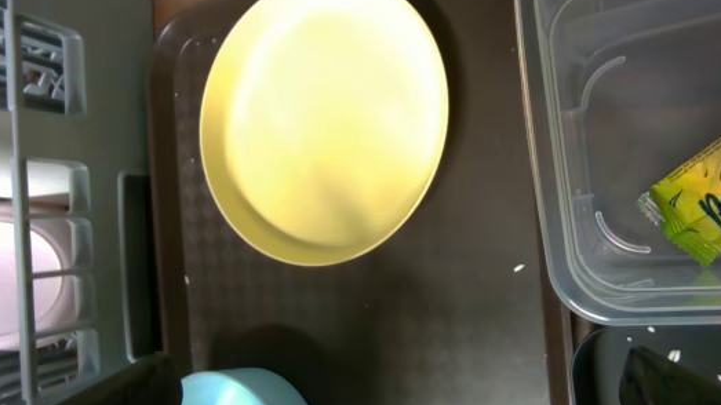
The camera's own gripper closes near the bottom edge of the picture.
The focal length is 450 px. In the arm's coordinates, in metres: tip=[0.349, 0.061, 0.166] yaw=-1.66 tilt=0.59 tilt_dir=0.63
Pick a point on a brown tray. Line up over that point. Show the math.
Brown tray: at (400, 331)
Spot straight below the gripper: (515, 290)
Error right in the picture: about -0.072 m
Error up in the picture: about -0.030 m
Picture right, in the arm's axes = (cos(yaw), sin(yaw)) = (cos(-1.66), sin(-1.66)) = (-0.089, -0.996)
Picture up, in the arm's axes = (-sin(yaw), cos(yaw)) = (0.996, -0.089)
Move = error right * picture right + error up * picture up = -0.072 * (-0.089, -0.996) + (-0.030) * (0.996, -0.089) = (-0.023, 0.074) m
Goal = tip + move = (0.349, 0.061) + (-0.023, 0.074) = (0.326, 0.135) m
Length of the move = sqrt((-0.023)^2 + 0.074^2) = 0.077 m
Lined up before moving (within 0.02 m)? 0.077 >= 0.02, so no
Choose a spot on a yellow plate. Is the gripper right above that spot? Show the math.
Yellow plate: at (323, 116)
Spot straight below the gripper: (515, 290)
Error right in the picture: about -0.125 m
Error up in the picture: about 0.108 m
Picture right, in the arm's axes = (cos(yaw), sin(yaw)) = (cos(-1.66), sin(-1.66)) = (-0.089, -0.996)
Picture up, in the arm's axes = (-sin(yaw), cos(yaw)) = (0.996, -0.089)
Move = error right * picture right + error up * picture up = -0.125 * (-0.089, -0.996) + 0.108 * (0.996, -0.089) = (0.119, 0.115) m
Goal = tip + move = (0.349, 0.061) + (0.119, 0.115) = (0.468, 0.176) m
Length of the move = sqrt(0.119^2 + 0.115^2) = 0.165 m
Lined up (within 0.02 m)? 0.165 >= 0.02, so no
